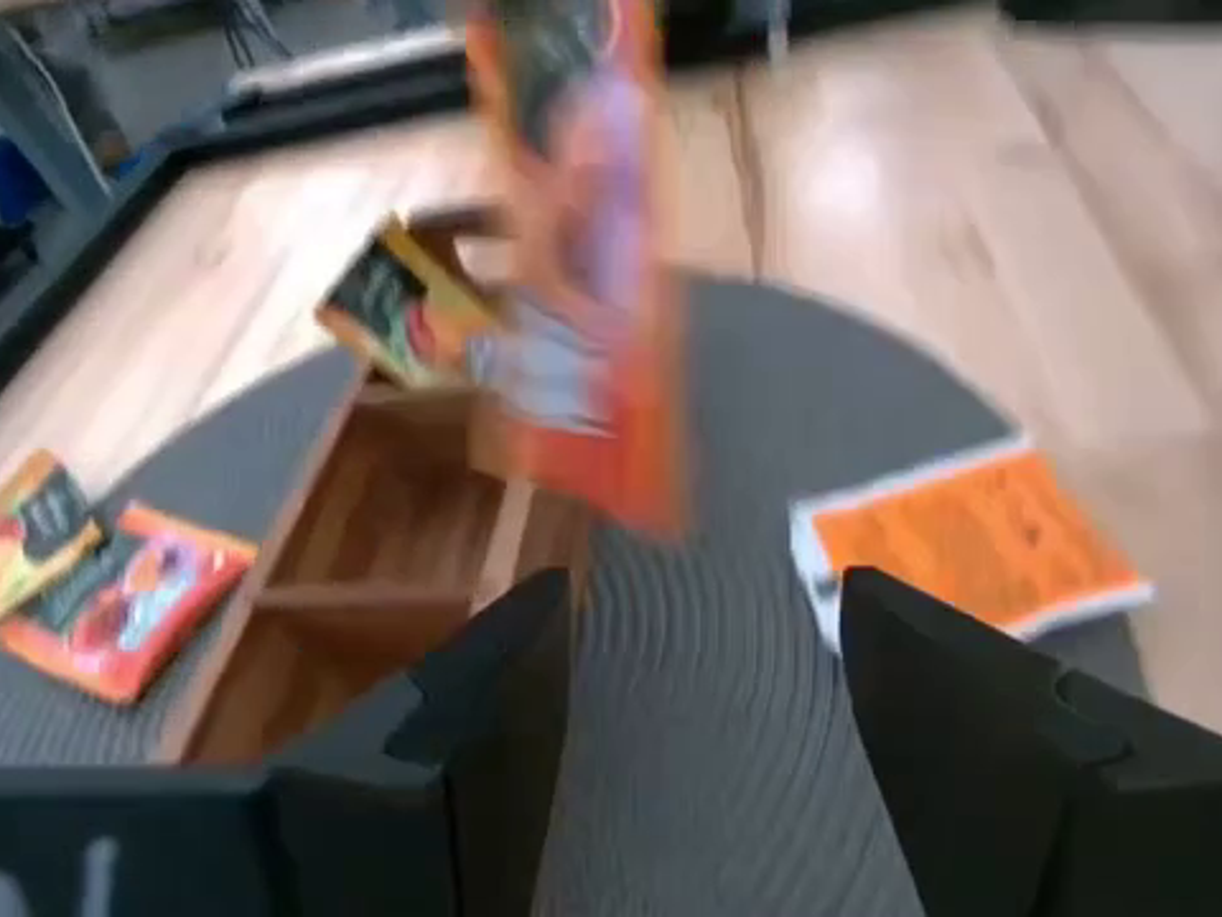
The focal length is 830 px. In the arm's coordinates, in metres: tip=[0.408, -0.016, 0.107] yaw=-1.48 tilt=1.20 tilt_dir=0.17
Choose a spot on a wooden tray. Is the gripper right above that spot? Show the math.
Wooden tray: at (411, 533)
Where the gripper would land: (787, 913)
Offset right in the picture: about -0.106 m
Offset up in the picture: about 0.119 m
Picture right, in the arm's axes = (cos(yaw), sin(yaw)) = (cos(-1.48), sin(-1.48)) = (0.091, -0.996)
Picture up, in the arm's axes = (-sin(yaw), cos(yaw)) = (0.996, 0.091)
Move = offset right * picture right + offset up * picture up = -0.106 * (0.091, -0.996) + 0.119 * (0.996, 0.091) = (0.109, 0.116) m
Goal = tip + move = (0.408, -0.016) + (0.109, 0.116) = (0.517, 0.100) m
Distance to move = sqrt(0.109^2 + 0.116^2) = 0.159 m
Lined up (within 0.02 m)? 0.159 >= 0.02, so no
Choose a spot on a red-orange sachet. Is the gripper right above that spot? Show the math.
Red-orange sachet: at (100, 632)
Where the gripper would land: (787, 913)
Offset right in the picture: about -0.218 m
Offset up in the picture: about 0.100 m
Picture right, in the arm's axes = (cos(yaw), sin(yaw)) = (cos(-1.48), sin(-1.48)) = (0.091, -0.996)
Picture up, in the arm's axes = (-sin(yaw), cos(yaw)) = (0.996, 0.091)
Move = offset right * picture right + offset up * picture up = -0.218 * (0.091, -0.996) + 0.100 * (0.996, 0.091) = (0.080, 0.226) m
Goal = tip + move = (0.408, -0.016) + (0.080, 0.226) = (0.488, 0.210) m
Distance to move = sqrt(0.080^2 + 0.226^2) = 0.240 m
Lined up (within 0.02 m)? 0.240 >= 0.02, so no
